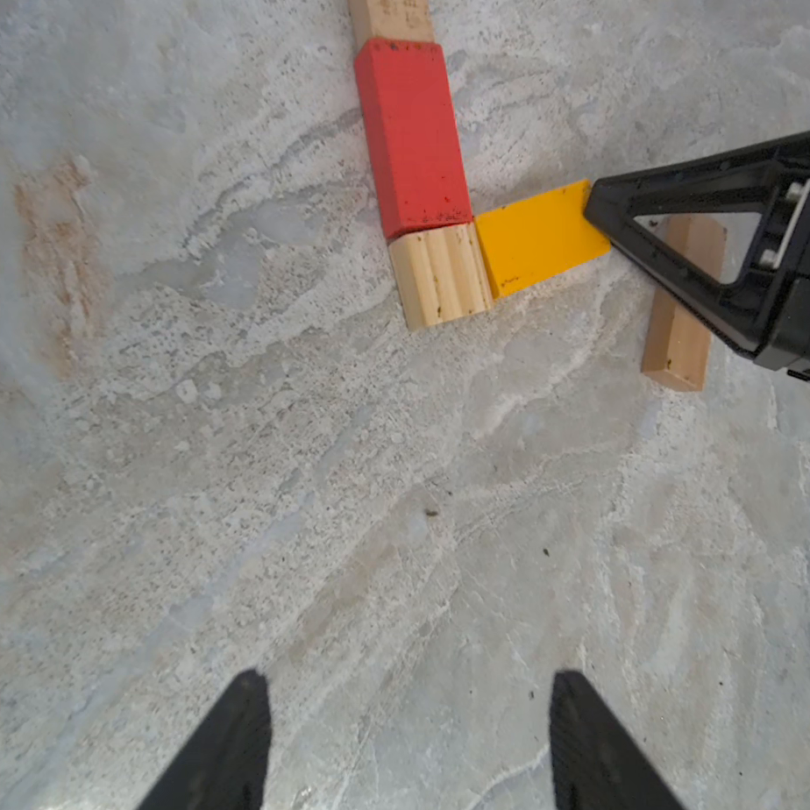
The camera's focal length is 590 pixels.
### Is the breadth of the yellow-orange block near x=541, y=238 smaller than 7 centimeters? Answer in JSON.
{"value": true}

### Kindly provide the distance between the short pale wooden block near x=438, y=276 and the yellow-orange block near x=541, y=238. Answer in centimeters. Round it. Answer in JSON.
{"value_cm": 5}

